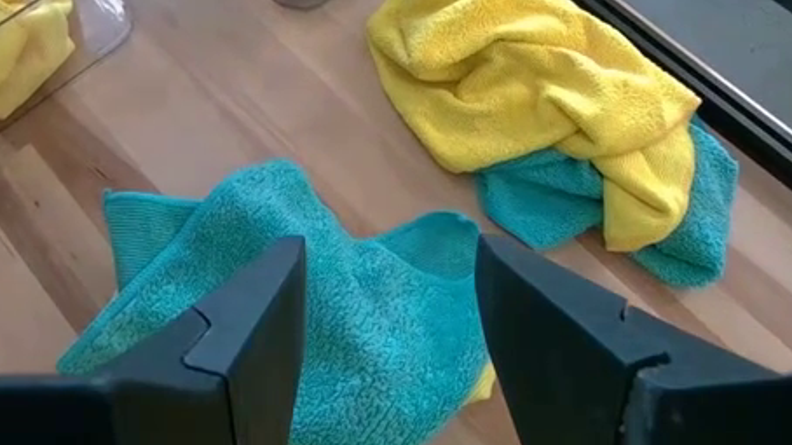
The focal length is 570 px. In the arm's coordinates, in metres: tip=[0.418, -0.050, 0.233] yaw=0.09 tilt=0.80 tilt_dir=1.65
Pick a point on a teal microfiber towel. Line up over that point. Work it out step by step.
Teal microfiber towel: at (395, 349)
Spot straight below the gripper: (364, 360)
Error right in the picture ≈ 0.016 m
Error up in the picture ≈ 0.006 m
Picture right, in the arm's axes = (cos(yaw), sin(yaw)) = (cos(0.09), sin(0.09)) = (0.996, 0.090)
Picture up, in the arm's axes = (-sin(yaw), cos(yaw)) = (-0.090, 0.996)
Move = error right × picture right + error up × picture up = 0.016 × (0.996, 0.090) + 0.006 × (-0.090, 0.996) = (0.015, 0.007) m
New position = tip + move = (0.418, -0.050) + (0.015, 0.007) = (0.433, -0.043) m
Length of the move = √(0.015² + 0.007²) = 0.017 m
Lined up already (within 0.02 m)? 0.017 < 0.02, so yes
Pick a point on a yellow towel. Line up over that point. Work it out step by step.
Yellow towel: at (515, 79)
Spot straight below the gripper: (364, 360)
Error right in the picture ≈ 0.101 m
Error up in the picture ≈ 0.176 m
Picture right, in the arm's axes = (cos(yaw), sin(yaw)) = (cos(0.09), sin(0.09)) = (0.996, 0.090)
Picture up, in the arm's axes = (-sin(yaw), cos(yaw)) = (-0.090, 0.996)
Move = error right × picture right + error up × picture up = 0.101 × (0.996, 0.090) + 0.176 × (-0.090, 0.996) = (0.085, 0.184) m
New position = tip + move = (0.418, -0.050) + (0.085, 0.184) = (0.503, 0.134) m
Length of the move = √(0.085² + 0.184²) = 0.203 m
Lined up already (within 0.02 m)? 0.203 ≥ 0.02, so no
